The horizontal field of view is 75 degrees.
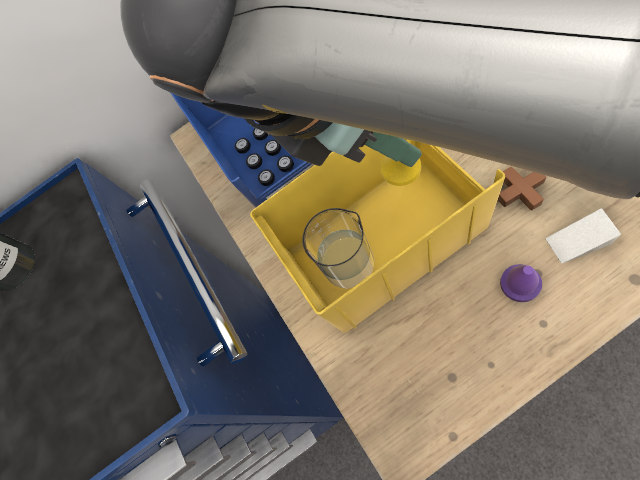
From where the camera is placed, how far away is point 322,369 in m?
0.516

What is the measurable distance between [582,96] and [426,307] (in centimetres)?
42.2

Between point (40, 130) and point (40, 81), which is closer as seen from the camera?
point (40, 81)

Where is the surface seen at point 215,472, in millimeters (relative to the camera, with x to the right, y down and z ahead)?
(-163, 363, 655)

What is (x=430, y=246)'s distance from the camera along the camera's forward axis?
442 millimetres

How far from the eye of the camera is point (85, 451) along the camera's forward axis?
490mm

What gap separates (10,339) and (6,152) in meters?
0.271

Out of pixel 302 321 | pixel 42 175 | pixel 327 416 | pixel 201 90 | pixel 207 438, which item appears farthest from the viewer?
pixel 327 416

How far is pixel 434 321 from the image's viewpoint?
1.651ft

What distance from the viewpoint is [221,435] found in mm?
609

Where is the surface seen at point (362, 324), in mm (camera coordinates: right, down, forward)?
(53, 106, 524)

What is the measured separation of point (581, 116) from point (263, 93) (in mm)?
112

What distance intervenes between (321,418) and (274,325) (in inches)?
11.36

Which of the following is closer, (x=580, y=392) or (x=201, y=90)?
(x=201, y=90)

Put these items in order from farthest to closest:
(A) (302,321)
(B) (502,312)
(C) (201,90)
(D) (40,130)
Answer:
1. (D) (40,130)
2. (A) (302,321)
3. (B) (502,312)
4. (C) (201,90)

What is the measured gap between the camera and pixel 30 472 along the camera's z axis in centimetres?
49.8

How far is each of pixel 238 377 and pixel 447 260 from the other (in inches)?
14.81

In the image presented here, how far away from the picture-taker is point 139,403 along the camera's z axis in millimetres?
496

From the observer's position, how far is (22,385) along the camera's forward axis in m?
0.548

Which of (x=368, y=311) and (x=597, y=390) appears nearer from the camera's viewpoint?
(x=368, y=311)

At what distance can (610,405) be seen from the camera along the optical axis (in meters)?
1.167

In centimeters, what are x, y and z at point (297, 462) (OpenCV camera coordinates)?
(-7.1, 69.9, 131.9)

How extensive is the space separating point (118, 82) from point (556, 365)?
696 mm
